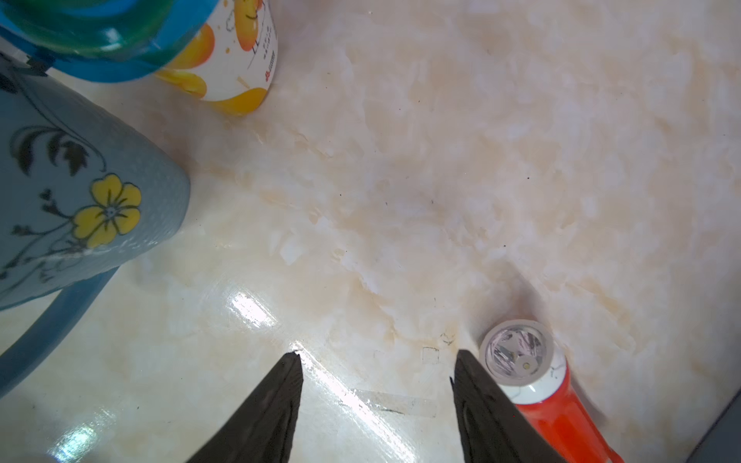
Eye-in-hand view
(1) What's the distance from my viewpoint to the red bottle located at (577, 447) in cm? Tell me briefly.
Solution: 15.2 cm or so.
